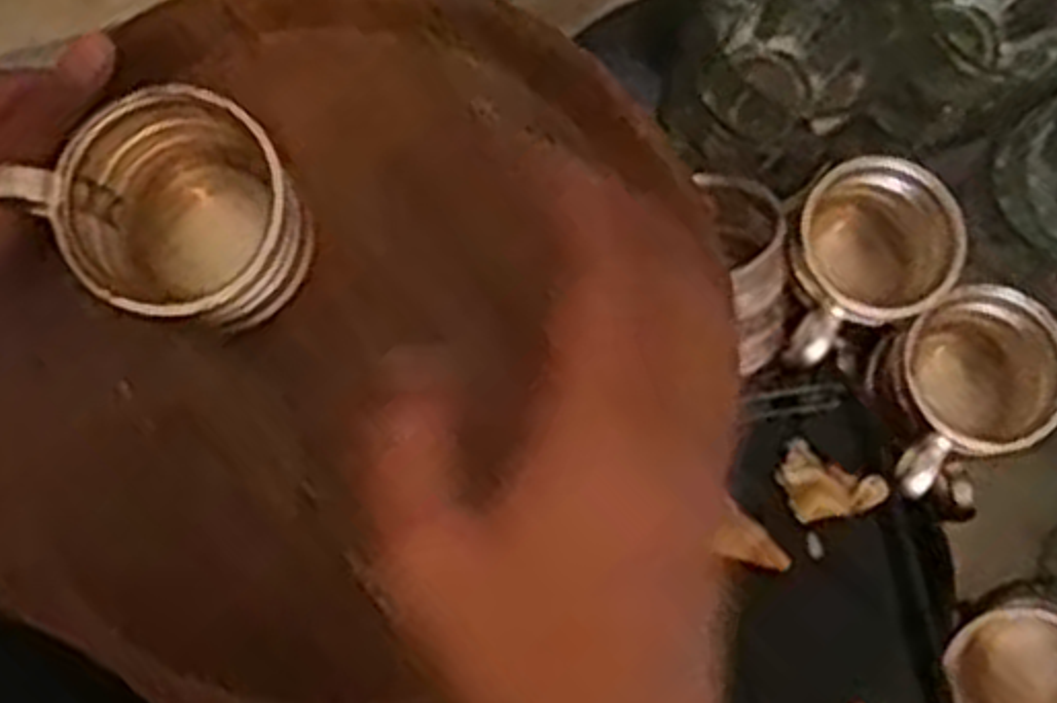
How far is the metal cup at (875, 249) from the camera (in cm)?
72.1
